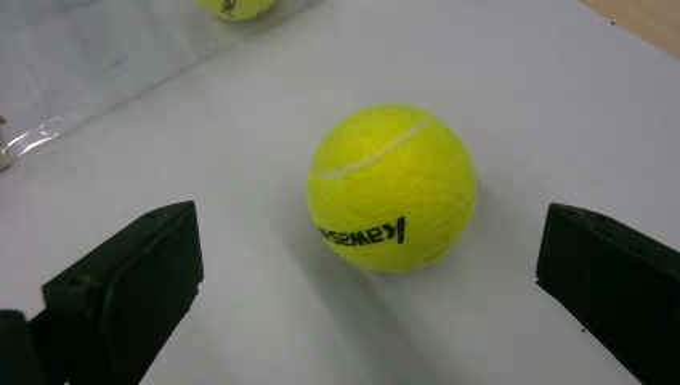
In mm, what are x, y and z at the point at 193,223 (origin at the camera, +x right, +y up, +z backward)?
(-35, -8, -84)

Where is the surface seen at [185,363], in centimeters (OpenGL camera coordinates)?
(-6.7, -7.5, -15.1)

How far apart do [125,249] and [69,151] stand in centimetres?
18.4

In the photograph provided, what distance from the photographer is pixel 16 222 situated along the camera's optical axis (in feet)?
0.608

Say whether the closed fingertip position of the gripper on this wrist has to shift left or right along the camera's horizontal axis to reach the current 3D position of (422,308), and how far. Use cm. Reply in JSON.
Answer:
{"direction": "right", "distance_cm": 2.8}

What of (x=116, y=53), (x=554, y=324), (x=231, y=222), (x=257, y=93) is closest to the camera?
(x=554, y=324)

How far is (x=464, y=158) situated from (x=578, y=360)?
0.098m

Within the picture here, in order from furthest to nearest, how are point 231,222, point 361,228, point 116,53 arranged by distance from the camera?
point 116,53
point 231,222
point 361,228

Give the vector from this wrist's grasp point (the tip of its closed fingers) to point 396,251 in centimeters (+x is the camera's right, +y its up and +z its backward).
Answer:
(1.1, -1.4, -0.6)

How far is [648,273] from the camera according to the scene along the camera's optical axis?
0.207ft

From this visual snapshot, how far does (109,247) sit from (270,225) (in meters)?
0.110

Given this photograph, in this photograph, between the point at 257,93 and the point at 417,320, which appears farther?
the point at 257,93

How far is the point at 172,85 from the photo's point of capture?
216 mm

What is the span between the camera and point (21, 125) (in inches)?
8.34

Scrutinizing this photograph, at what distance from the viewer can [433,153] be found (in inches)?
4.49

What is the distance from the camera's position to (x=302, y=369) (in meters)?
0.147

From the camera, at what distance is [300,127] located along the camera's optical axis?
7.75 inches

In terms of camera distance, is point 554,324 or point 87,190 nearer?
point 554,324

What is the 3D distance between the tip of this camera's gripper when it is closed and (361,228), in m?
0.007

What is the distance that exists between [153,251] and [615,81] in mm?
242

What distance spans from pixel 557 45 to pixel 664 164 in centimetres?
8.8

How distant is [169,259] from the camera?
7.3cm

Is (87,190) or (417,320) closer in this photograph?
(417,320)

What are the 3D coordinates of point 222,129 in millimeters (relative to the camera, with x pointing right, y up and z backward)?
(-67, 36, -200)

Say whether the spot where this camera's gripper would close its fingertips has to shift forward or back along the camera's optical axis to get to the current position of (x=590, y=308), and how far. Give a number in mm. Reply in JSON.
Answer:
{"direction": "back", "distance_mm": 37}

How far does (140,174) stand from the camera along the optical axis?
19.2 cm

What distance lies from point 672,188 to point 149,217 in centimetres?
22.3
